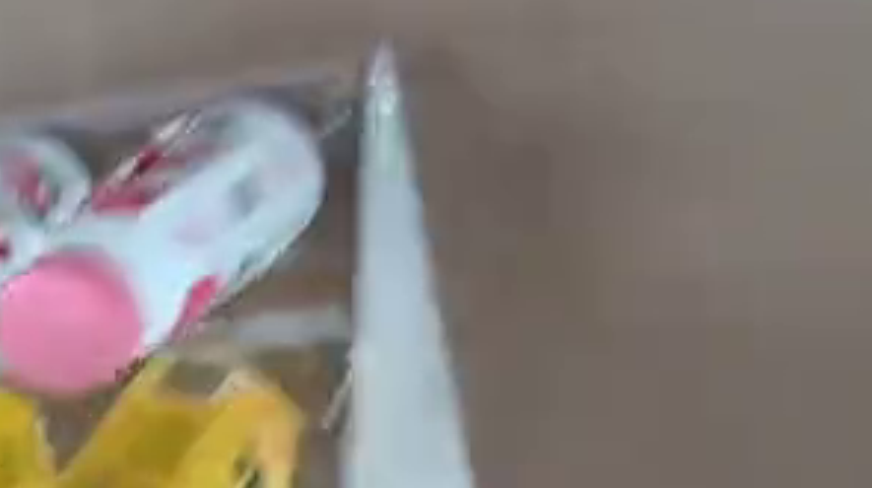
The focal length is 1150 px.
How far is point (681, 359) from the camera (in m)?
0.50
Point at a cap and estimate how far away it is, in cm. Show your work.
Location: (69, 326)
Opposite edges: (1, 345), (135, 300)
Size in pixels = √((135 − 1)² + (345 − 300)²) = 141 px
Actual size ≈ 4.1 cm
Distance = focal length × actual size ÷ size in pixels = 1150 × 4.1 ÷ 141 = 33.4 cm
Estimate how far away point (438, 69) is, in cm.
48.8
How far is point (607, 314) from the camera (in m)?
0.50
